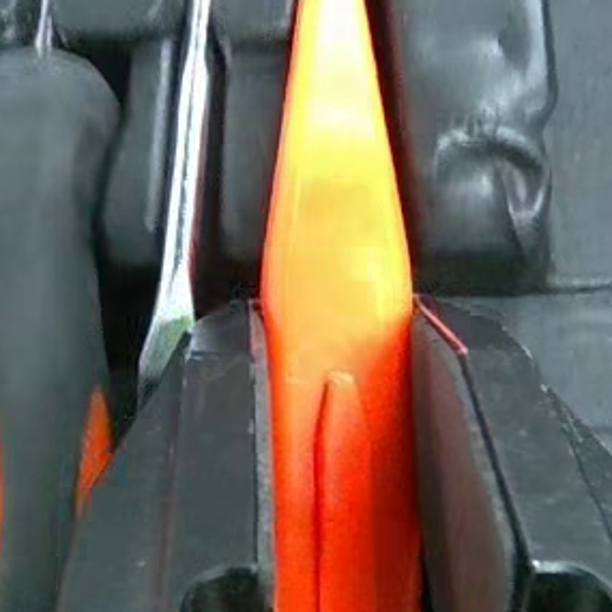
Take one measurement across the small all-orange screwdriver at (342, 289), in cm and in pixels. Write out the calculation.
Real size ≈ 1.7 cm
Endpoints: (260, 292), (413, 288)
Size in pixels = √((413 − 260)² + (292 − 288)²) = 153 px
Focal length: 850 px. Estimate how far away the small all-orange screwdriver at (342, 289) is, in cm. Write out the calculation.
Distance from the camera = focal length × real size ÷ size in pixels = 850 × 1.7 ÷ 153 = 9.4 cm
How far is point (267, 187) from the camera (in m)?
0.105
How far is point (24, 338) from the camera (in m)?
0.098
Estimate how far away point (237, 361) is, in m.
0.083
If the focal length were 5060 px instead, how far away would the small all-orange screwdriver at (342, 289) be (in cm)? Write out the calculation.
Distance from the camera = focal length × real size ÷ size in pixels = 5060 × 1.7 ÷ 153 = 56.2 cm
